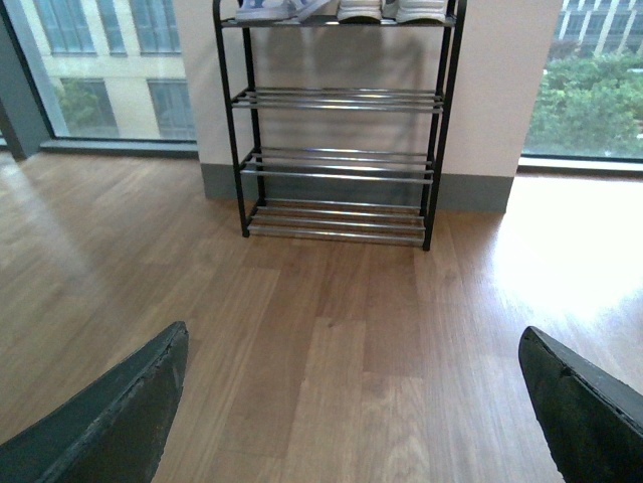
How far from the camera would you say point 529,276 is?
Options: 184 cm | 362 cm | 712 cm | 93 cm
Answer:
93 cm
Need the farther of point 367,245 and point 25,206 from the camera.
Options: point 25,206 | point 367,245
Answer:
point 25,206
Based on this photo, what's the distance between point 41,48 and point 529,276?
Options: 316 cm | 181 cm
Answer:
181 cm
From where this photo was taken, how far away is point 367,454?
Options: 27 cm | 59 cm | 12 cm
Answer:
59 cm
